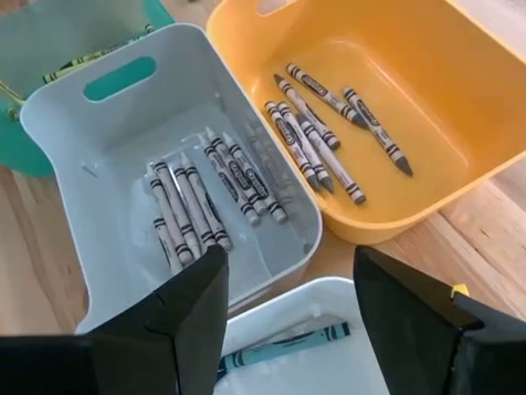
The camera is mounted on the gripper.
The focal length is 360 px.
[request] left/right + up/down from the gripper's centerline to the orange tray @ (x=522, y=123)
Options: left 140 millimetres and down 24 millimetres | right 140 millimetres and up 24 millimetres | left 140 millimetres and up 24 millimetres | right 140 millimetres and down 24 millimetres
[reply] right 140 millimetres and up 24 millimetres
[request] left/right + up/down from the gripper's centerline to the grey tray @ (x=59, y=133)
Options: right 161 millimetres and up 9 millimetres | left 161 millimetres and up 9 millimetres
[reply] left 161 millimetres and up 9 millimetres
[request] How far in front of the tool tip does the grey tray @ (x=59, y=133) sit along the approach axis, ignoring sideways offset?
Options: 262 millimetres | 105 millimetres | 166 millimetres | 415 millimetres
[reply] 166 millimetres
[request] Ignoring left-right and up-down, how far ahead of the fingers along the tool axis is the white tray @ (x=284, y=315)?
Options: 226 millimetres | 69 millimetres | 125 millimetres
[reply] 69 millimetres
[request] Please tell me how far I should go up or down in the gripper's frame to center on the white tray @ (x=284, y=315).
Options: up 75 millimetres | down 75 millimetres
[reply] down 75 millimetres
[request] How far must the end effector move forward until its tips are level with the orange tray @ (x=522, y=123)?
Options: 115 millimetres | 399 millimetres | 214 millimetres
[reply] 115 millimetres
